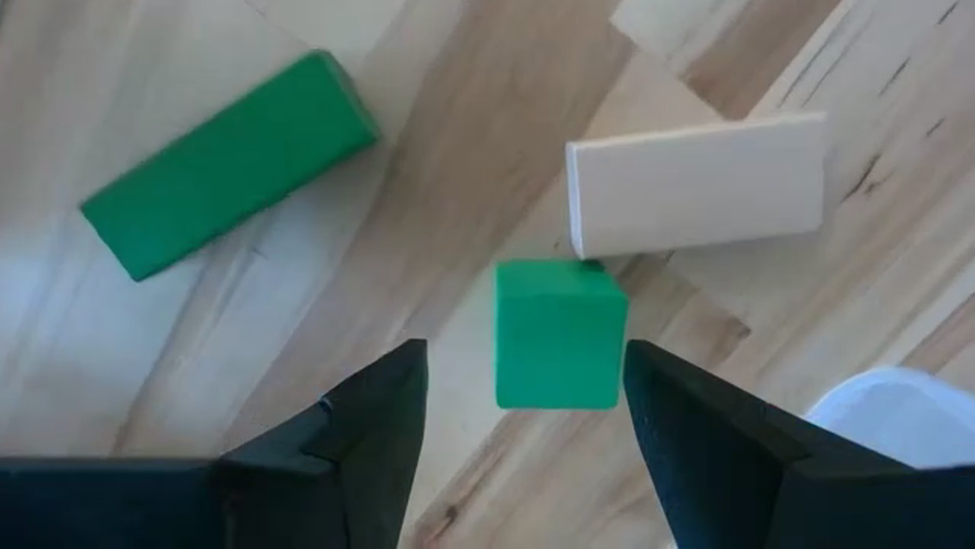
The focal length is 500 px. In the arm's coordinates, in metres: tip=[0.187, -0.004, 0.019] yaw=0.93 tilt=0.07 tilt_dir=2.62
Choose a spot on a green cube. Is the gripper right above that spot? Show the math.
Green cube: pixel (559, 331)
Spot straight below the gripper: (534, 352)
Offset right in the image ≈ 0.006 m
Offset up in the image ≈ 0.006 m
Image right, in the arm's axes = (cos(yaw), sin(yaw)) = (cos(0.93), sin(0.93)) = (0.598, 0.802)
Image up, in the arm's axes = (-sin(yaw), cos(yaw)) = (-0.802, 0.598)
Move = offset right × image right + offset up × image up = 0.006 × (0.598, 0.802) + 0.006 × (-0.802, 0.598) = (-0.001, 0.008) m
Target = tip + move = (0.187, -0.004) + (-0.001, 0.008) = (0.186, 0.004) m
Distance to move = √((-0.001)² + 0.008²) = 0.008 m
Lined up (within 0.02 m)? 0.008 < 0.02, so yes
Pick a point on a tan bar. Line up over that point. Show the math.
Tan bar: pixel (696, 182)
Spot straight below the gripper: (534, 352)
Offset right in the image ≈ 0.043 m
Offset up in the image ≈ 0.038 m
Image right, in the arm's axes = (cos(yaw), sin(yaw)) = (cos(0.93), sin(0.93)) = (0.598, 0.802)
Image up, in the arm's axes = (-sin(yaw), cos(yaw)) = (-0.802, 0.598)
Move = offset right × image right + offset up × image up = 0.043 × (0.598, 0.802) + 0.038 × (-0.802, 0.598) = (-0.005, 0.057) m
Target = tip + move = (0.187, -0.004) + (-0.005, 0.057) = (0.182, 0.053) m
Distance to move = √((-0.005)² + 0.057²) = 0.057 m
Lined up before moving (within 0.02 m)? 0.057 ≥ 0.02, so no
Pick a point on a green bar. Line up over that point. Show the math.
Green bar: pixel (229, 162)
Spot straight below the gripper: (534, 352)
Offset right in the image ≈ -0.074 m
Offset up in the image ≈ 0.044 m
Image right, in the arm's axes = (cos(yaw), sin(yaw)) = (cos(0.93), sin(0.93)) = (0.598, 0.802)
Image up, in the arm's axes = (-sin(yaw), cos(yaw)) = (-0.802, 0.598)
Move = offset right × image right + offset up × image up = -0.074 × (0.598, 0.802) + 0.044 × (-0.802, 0.598) = (-0.080, -0.033) m
Target = tip + move = (0.187, -0.004) + (-0.080, -0.033) = (0.107, -0.037) m
Distance to move = √((-0.080)² + (-0.033)²) = 0.087 m
Lined up before moving (within 0.02 m)? 0.087 ≥ 0.02, so no
